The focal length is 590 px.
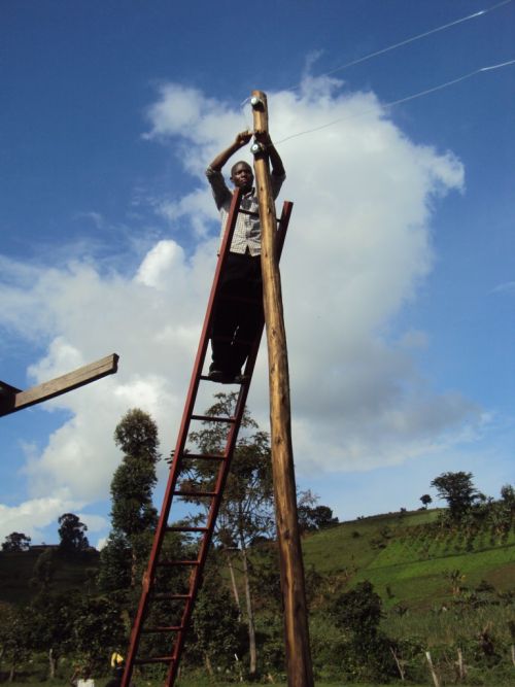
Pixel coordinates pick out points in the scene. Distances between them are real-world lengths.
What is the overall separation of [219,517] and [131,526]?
42.5ft

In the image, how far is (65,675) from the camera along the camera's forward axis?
852 inches

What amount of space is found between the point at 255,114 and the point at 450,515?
65.2 m

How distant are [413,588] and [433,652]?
22454 mm

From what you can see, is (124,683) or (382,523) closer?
(124,683)

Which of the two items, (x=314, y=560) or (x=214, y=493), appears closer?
(x=214, y=493)

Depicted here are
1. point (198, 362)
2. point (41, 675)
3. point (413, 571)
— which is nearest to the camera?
point (198, 362)

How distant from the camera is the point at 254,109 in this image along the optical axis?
19.1ft

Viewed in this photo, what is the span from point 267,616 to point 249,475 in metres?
9.40

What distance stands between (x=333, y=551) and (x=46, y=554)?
26173 millimetres

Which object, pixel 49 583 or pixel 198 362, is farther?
pixel 49 583

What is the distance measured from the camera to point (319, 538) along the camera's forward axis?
212 ft

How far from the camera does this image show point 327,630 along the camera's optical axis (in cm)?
2427

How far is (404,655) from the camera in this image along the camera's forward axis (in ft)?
63.4

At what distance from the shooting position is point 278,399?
430 centimetres

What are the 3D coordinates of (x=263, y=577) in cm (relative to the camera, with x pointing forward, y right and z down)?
(1881, 18, 745)

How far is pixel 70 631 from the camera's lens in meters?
22.1

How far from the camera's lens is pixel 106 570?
2814 cm

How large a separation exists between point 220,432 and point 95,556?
64.6 m

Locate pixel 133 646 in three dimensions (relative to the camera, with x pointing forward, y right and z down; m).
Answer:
(6.02, -1.27, 3.09)

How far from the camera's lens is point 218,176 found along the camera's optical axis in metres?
5.91

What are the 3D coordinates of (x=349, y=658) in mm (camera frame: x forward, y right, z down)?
(19078, 2980, 10190)

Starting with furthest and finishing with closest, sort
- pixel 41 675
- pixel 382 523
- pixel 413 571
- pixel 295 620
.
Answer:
pixel 382 523 → pixel 413 571 → pixel 41 675 → pixel 295 620
